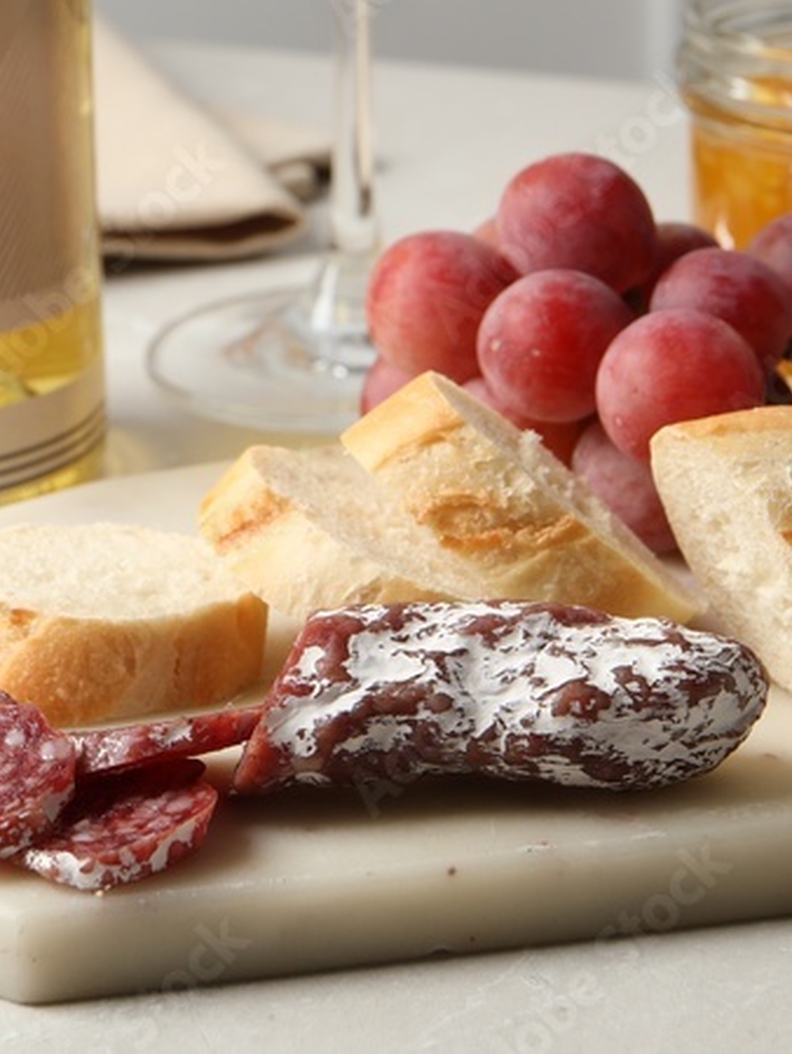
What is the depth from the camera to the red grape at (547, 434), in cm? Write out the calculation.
Edge pixels: (459, 385), (578, 443)
True size across the line of sight ≈ 2.2 cm
Size in the image = √((578 − 459)² + (443 − 385)²) = 132 px
Focal length ≈ 5200 px
Distance = focal length × true size ÷ size in the image = 5200 × 2.2 ÷ 132 = 86.7 cm
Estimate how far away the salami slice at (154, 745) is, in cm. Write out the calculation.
Edge pixels: (76, 753), (259, 721)
True size across the line of sight ≈ 2.7 cm
Size in the image = √((259 − 76)² + (753 − 721)²) = 186 px
Distance = focal length × true size ÷ size in the image = 5200 × 2.7 ÷ 186 = 75.5 cm
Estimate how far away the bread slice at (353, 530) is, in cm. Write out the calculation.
Edge pixels: (199, 509), (483, 593)
True size across the line of sight ≈ 4.6 cm
Size in the image = √((483 − 199)² + (593 − 509)²) = 296 px
Distance = focal length × true size ÷ size in the image = 5200 × 4.6 ÷ 296 = 80.8 cm
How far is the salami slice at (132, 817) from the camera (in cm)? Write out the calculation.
Edge pixels: (23, 856), (217, 800)
True size across the line of sight ≈ 2.9 cm
Size in the image = √((217 − 23)² + (856 − 800)²) = 202 px
Distance = focal length × true size ÷ size in the image = 5200 × 2.9 ÷ 202 = 74.7 cm
